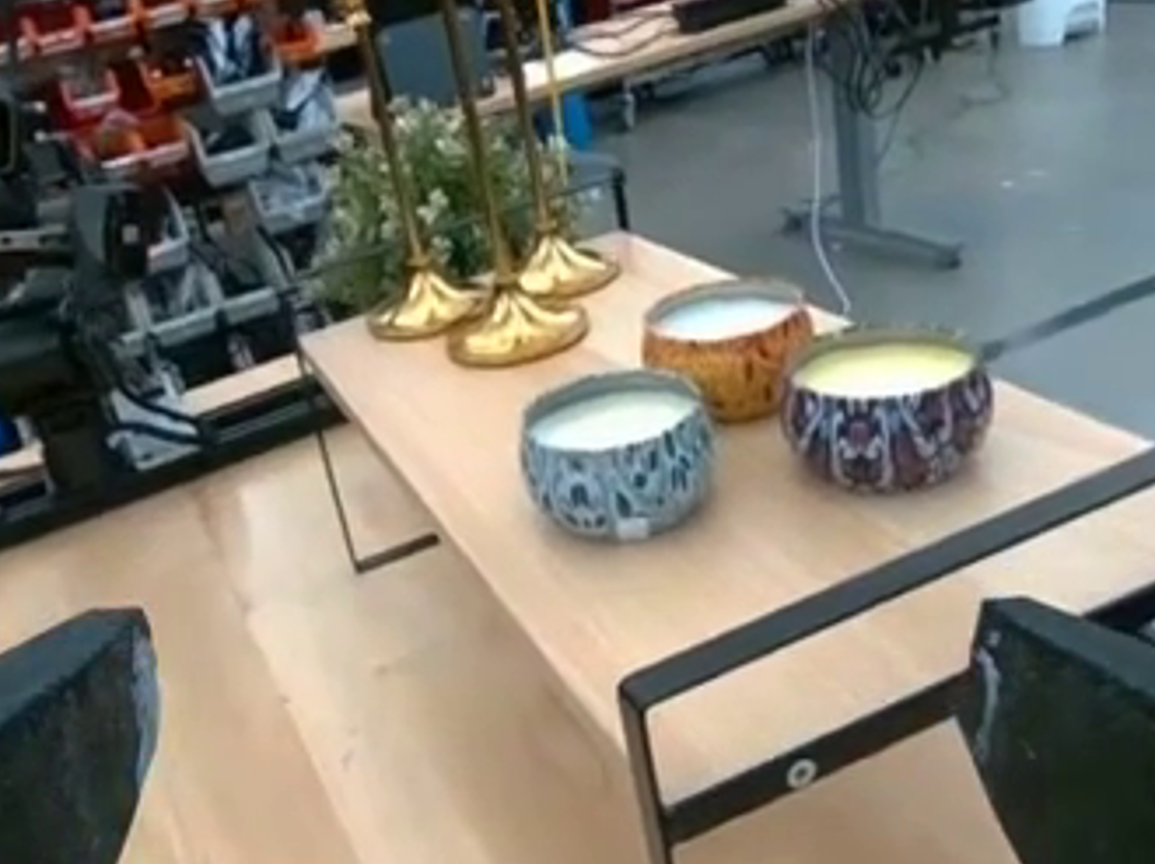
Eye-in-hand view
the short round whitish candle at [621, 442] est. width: 2.3 inches.
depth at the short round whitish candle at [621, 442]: 13.5 inches.
